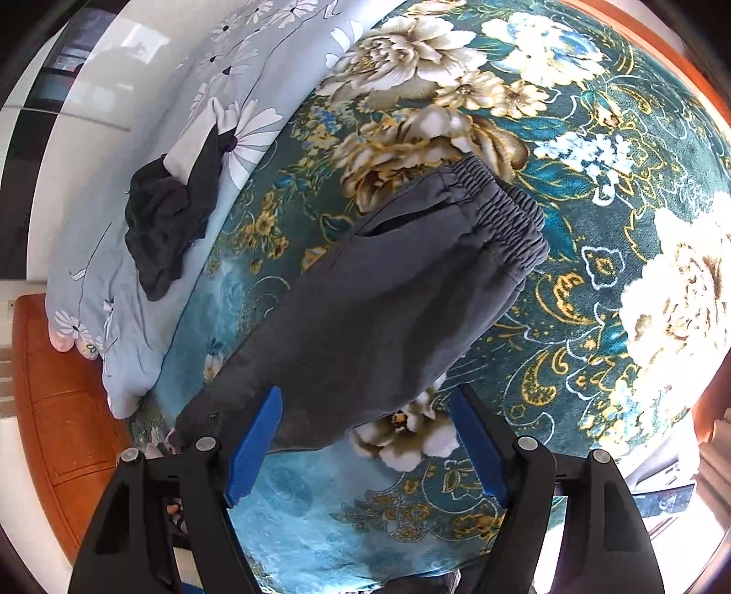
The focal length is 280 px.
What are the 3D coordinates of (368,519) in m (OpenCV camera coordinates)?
(0.004, 0.306, 0.336)

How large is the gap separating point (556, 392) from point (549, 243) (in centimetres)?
15.5

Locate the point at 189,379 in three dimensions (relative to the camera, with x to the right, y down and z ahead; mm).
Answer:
(-386, 145, 519)

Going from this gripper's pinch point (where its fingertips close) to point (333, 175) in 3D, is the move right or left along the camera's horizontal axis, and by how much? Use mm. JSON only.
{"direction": "left", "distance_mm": 43}

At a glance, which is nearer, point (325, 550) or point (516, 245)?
point (516, 245)

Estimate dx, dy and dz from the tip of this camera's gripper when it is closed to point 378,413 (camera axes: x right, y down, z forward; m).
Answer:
(0.013, 0.070, 0.158)

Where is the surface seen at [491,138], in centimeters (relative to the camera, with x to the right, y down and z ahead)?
(14.5, -20.2, 25.4)

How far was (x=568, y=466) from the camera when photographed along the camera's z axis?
0.061 meters

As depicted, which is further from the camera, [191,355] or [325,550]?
[191,355]

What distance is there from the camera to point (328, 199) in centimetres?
34.9

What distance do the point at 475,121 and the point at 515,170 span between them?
0.269ft

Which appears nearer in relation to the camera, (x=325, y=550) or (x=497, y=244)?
(x=497, y=244)

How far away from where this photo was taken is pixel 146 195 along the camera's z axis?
34.2 centimetres

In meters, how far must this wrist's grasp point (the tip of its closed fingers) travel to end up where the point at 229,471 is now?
0.076

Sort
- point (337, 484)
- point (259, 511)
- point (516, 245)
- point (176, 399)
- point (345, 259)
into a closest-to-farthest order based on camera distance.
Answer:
point (516, 245)
point (345, 259)
point (337, 484)
point (259, 511)
point (176, 399)

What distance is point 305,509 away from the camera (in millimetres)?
387

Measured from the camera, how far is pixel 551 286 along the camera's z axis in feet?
0.773

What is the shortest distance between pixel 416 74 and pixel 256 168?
0.302 metres

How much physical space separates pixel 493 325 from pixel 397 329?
9.9cm

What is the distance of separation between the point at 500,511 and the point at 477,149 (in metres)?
0.437

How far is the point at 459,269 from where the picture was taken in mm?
231

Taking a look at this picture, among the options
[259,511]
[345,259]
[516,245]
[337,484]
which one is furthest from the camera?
[259,511]

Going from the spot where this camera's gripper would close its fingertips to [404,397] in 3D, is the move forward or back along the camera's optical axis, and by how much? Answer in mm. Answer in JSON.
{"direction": "forward", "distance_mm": 143}

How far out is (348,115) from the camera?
33.2cm

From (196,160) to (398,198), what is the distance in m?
0.369

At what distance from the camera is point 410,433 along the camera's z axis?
1.008ft

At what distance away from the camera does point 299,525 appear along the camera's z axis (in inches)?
15.65
